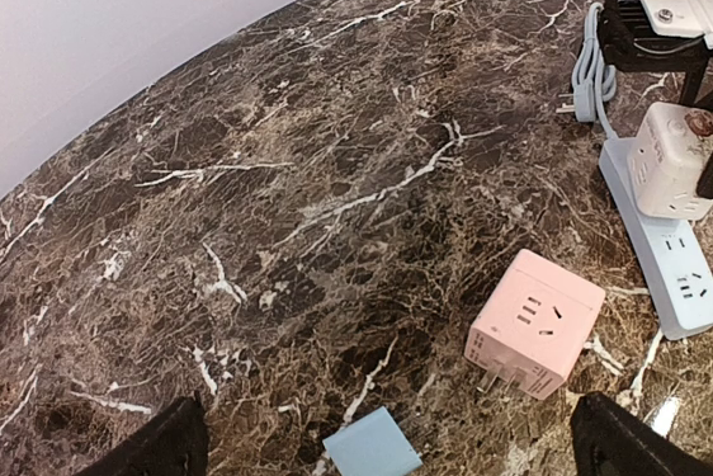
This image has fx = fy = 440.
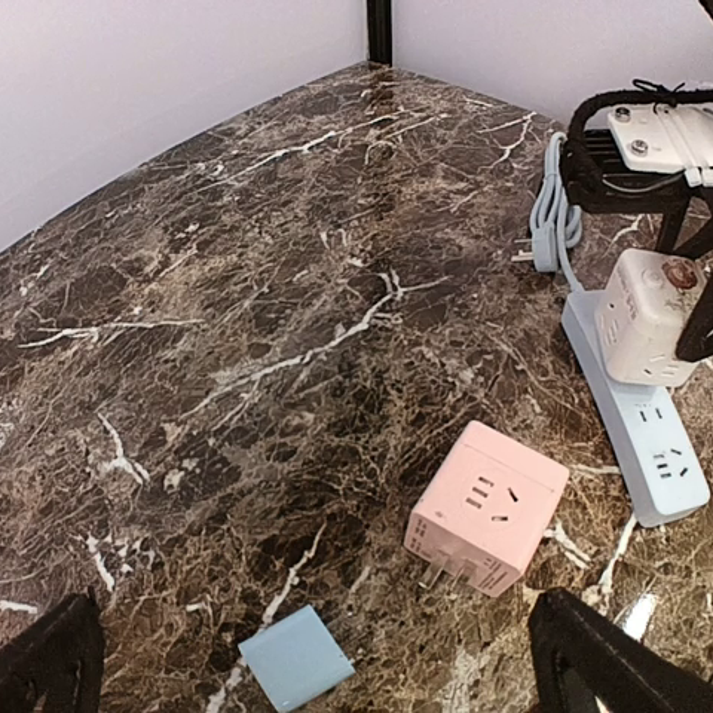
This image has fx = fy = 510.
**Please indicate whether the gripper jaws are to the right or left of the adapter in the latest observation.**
left

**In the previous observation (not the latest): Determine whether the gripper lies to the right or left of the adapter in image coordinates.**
left

